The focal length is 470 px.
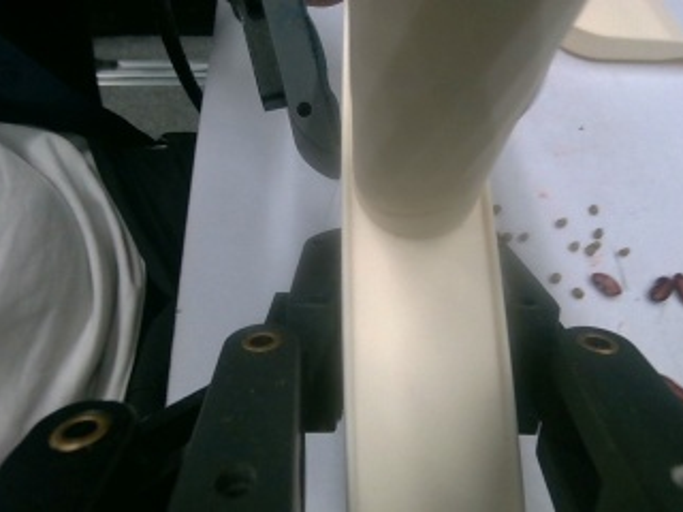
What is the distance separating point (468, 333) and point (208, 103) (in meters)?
0.243

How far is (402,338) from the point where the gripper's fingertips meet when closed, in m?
0.035

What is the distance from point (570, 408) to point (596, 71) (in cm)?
30.6

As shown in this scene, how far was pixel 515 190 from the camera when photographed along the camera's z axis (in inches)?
9.45

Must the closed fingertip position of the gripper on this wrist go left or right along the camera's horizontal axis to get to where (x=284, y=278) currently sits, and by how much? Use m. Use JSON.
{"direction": "left", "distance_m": 0.040}

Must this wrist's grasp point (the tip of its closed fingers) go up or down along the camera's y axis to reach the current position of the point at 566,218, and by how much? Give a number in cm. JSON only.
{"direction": "up", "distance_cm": 2.6}

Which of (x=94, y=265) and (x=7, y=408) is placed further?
(x=94, y=265)

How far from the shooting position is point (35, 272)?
0.726 ft

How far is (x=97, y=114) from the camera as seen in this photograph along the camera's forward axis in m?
0.348

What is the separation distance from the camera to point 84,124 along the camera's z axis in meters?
0.345

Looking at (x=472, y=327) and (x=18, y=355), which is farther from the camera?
(x=18, y=355)

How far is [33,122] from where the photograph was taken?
0.312 m

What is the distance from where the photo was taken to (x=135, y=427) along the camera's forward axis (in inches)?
2.45

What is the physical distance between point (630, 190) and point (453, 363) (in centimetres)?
22.4

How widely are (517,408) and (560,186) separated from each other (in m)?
0.198

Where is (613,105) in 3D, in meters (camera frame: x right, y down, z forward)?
(0.170, -0.094, 0.279)

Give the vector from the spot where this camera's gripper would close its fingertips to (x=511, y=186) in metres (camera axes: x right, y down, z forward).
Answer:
(0.076, -0.043, 0.130)

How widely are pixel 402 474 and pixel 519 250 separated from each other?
17.6cm

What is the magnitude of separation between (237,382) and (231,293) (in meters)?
0.148

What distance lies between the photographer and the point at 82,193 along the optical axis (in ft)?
0.922

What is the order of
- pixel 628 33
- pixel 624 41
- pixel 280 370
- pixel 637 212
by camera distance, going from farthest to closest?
1. pixel 628 33
2. pixel 624 41
3. pixel 637 212
4. pixel 280 370

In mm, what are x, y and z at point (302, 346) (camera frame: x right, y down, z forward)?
(-6, 15, 79)

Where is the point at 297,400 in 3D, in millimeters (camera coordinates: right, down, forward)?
(-6, 19, 61)

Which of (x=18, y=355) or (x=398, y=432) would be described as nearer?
(x=398, y=432)

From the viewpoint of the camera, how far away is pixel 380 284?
83 mm

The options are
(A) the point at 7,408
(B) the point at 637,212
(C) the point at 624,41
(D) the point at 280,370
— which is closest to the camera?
(D) the point at 280,370

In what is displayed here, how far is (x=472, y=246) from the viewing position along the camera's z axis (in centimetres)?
8.6
